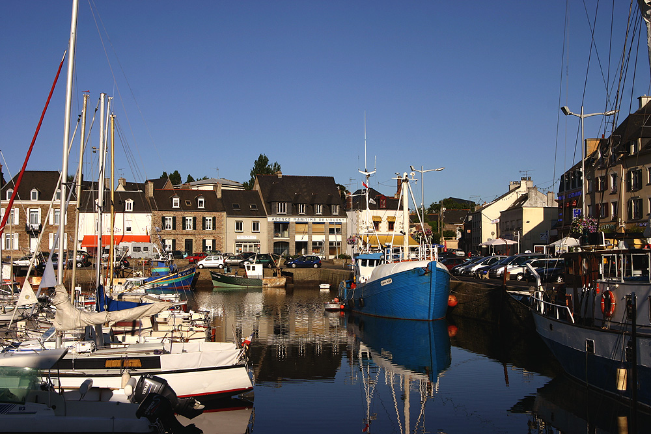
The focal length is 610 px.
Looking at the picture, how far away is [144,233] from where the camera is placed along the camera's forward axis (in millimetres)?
72062

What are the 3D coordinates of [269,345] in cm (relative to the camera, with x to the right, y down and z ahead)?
(-254, 586, 2777)

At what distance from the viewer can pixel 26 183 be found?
231 ft

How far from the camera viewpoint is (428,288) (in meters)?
32.8

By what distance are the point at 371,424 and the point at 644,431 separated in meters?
6.67

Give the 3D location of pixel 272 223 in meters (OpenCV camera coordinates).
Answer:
(-6.78, 0.83, 77.75)

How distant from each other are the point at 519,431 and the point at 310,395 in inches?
252

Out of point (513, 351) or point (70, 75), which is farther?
point (513, 351)

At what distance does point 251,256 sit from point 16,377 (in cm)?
5653

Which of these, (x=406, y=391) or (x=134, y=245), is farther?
(x=134, y=245)

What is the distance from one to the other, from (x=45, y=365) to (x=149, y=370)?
133 inches

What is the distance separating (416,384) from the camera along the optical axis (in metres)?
20.9

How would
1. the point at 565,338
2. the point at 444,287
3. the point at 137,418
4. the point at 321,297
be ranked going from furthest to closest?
the point at 321,297, the point at 444,287, the point at 565,338, the point at 137,418

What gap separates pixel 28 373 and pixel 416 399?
37.1 feet

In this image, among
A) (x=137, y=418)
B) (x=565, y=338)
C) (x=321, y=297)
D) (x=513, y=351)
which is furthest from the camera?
(x=321, y=297)

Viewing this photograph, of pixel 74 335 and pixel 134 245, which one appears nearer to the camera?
pixel 74 335

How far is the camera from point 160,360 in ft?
52.3

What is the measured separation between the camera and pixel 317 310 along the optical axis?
137ft

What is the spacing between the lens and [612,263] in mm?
19344

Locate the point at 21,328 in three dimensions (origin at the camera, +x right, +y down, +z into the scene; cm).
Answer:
(-1067, 390, 2131)

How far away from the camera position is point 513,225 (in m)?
74.4

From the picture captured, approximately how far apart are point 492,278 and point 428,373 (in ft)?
64.6

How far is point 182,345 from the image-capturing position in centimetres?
1738
